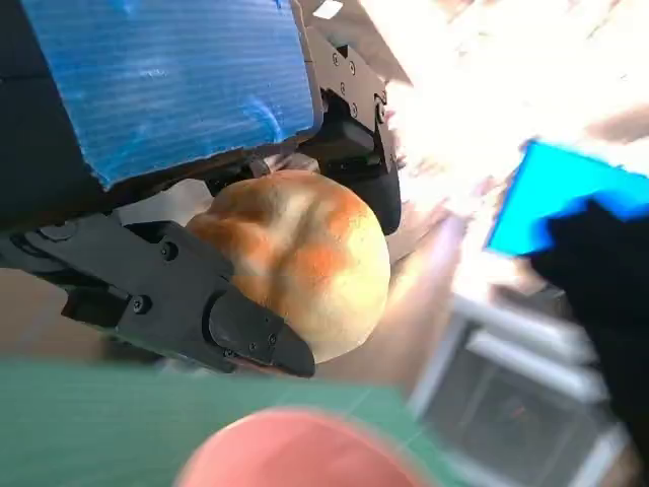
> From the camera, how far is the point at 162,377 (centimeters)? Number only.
48
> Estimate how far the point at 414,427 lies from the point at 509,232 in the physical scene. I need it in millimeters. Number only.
749
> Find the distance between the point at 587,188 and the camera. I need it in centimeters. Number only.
108
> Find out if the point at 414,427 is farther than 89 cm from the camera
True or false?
false
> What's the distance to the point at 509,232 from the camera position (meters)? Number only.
1.12
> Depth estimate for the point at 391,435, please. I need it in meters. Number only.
0.53
